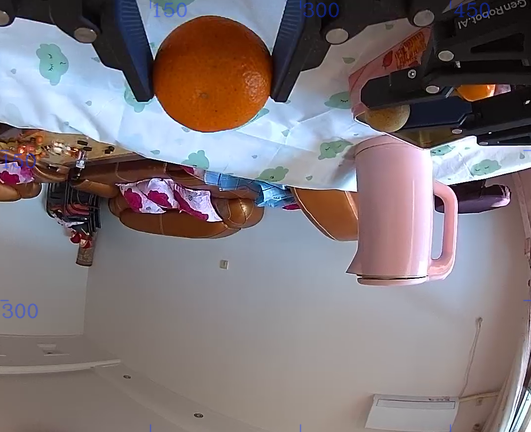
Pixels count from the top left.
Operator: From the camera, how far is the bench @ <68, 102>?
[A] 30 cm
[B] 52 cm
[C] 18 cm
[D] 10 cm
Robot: [A] 30 cm
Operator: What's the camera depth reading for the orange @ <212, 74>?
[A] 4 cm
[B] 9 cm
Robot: [B] 9 cm
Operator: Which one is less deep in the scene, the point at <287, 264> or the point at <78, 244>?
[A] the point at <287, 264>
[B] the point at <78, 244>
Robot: [A] the point at <287, 264>
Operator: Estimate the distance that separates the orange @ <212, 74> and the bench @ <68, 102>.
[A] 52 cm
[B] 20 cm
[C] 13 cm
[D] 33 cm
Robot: [D] 33 cm
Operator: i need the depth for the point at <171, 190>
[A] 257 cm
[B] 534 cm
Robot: [A] 257 cm
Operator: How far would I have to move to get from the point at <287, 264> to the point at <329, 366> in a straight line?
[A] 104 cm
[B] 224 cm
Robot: [A] 104 cm
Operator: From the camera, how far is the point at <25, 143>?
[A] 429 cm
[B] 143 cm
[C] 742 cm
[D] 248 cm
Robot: [B] 143 cm
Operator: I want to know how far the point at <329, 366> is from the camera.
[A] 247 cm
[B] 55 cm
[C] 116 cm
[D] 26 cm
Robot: [A] 247 cm
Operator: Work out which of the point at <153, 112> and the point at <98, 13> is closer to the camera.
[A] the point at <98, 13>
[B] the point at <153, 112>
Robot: [A] the point at <98, 13>
